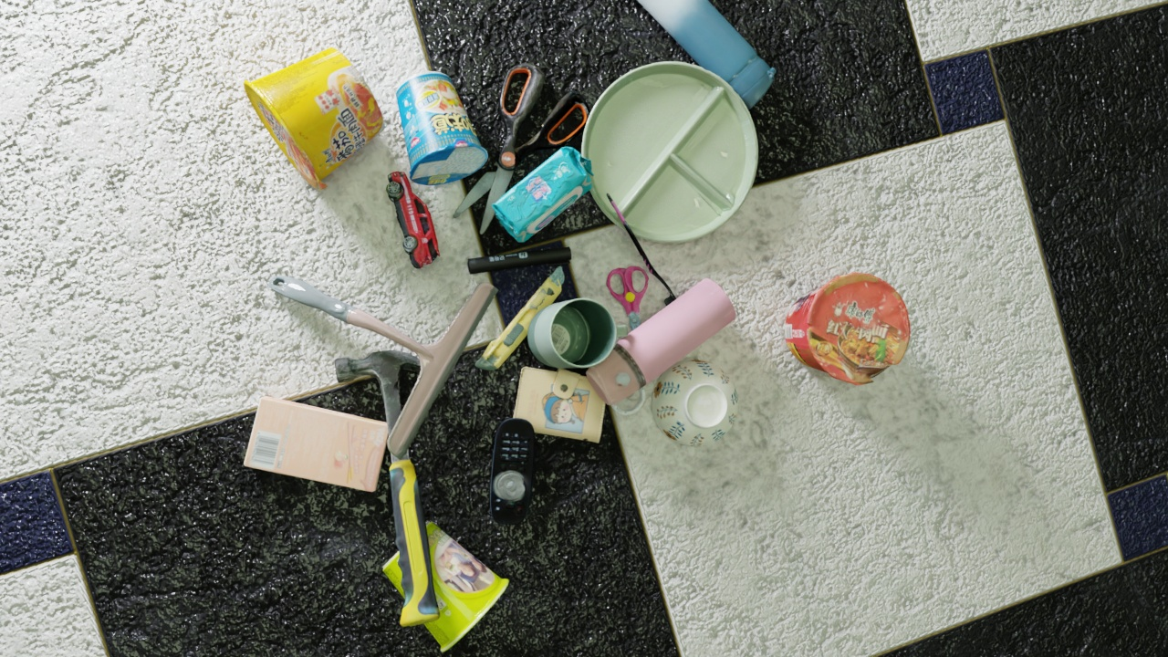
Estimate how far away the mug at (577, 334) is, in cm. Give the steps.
Edges: (527, 334), (617, 334)
Real span across the view ≈ 11.0 cm
Apparent span = 617 - 527 = 90 px
Focal length ≈ 840 px
Depth = focal length · real span / apparent span = 840 · 11.0 / 90 = 102.7 cm
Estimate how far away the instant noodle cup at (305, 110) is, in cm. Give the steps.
Edges: (253, 80), (324, 187)
Real span across the view ≈ 15.0 cm
Apparent span = √((324 - 253)² + (187 - 80)²) = 128 px
Depth = focal length · real span / apparent span = 840 · 15.0 / 128 = 98.4 cm
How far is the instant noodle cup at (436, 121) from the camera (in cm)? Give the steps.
Edges: (431, 71), (449, 182)
Real span across the view ≈ 13.6 cm
Apparent span = √((449 - 431)² + (182 - 71)²) = 112 px
Depth = focal length · real span / apparent span = 840 · 13.6 / 112 = 102.0 cm
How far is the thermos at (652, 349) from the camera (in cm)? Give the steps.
Edges: (594, 391), (726, 295)
Real span across the view ≈ 20.6 cm
Apparent span = √((726 - 594)² + (391 - 295)²) = 163 px
Depth = focal length · real span / apparent span = 840 · 20.6 / 163 = 106.2 cm
